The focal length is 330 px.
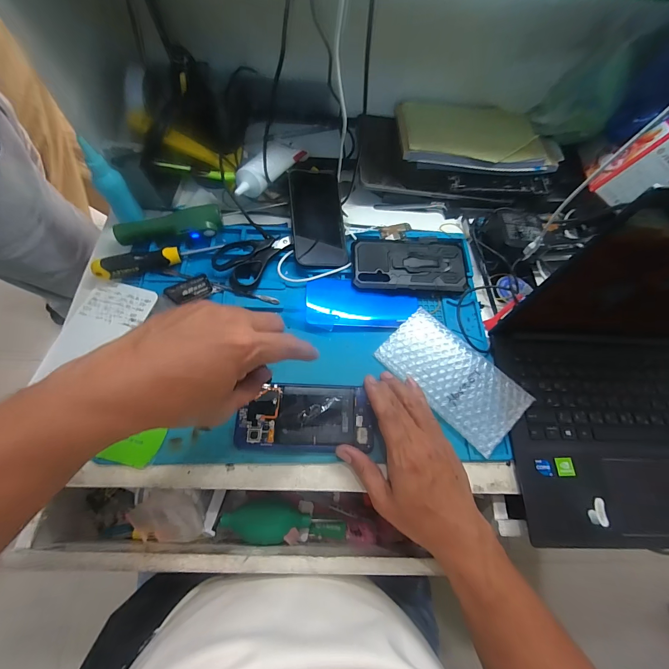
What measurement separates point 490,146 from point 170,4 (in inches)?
18.77

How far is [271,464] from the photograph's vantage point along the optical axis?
1.162 ft

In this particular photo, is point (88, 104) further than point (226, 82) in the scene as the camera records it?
No

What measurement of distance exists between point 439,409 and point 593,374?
20.4cm

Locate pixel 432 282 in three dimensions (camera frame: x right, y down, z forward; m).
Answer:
(0.131, -0.070, 0.435)

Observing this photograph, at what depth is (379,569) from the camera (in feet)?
1.10

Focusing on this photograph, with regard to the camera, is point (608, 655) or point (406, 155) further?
point (608, 655)

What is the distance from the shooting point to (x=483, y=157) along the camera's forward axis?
0.48 meters

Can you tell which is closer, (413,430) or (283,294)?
(413,430)

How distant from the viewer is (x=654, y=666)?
0.95 m

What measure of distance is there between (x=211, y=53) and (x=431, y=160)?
354mm

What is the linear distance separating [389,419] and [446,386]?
9.8 centimetres

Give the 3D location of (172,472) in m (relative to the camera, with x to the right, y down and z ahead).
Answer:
(-0.172, 0.146, 0.346)

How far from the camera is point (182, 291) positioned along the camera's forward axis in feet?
1.37

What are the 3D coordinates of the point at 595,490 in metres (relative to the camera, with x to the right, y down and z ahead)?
(0.279, 0.167, 0.349)

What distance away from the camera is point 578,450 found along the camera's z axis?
0.36 m

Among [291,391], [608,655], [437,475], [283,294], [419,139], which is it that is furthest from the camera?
[608,655]

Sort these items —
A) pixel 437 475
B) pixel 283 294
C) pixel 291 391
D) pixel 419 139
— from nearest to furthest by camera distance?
pixel 437 475 → pixel 291 391 → pixel 283 294 → pixel 419 139

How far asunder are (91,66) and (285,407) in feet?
1.54

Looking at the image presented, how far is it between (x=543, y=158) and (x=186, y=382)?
566 millimetres

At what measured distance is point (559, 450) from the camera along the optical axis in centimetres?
36.3

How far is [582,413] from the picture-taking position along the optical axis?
0.38 meters

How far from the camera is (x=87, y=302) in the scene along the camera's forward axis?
1.355ft
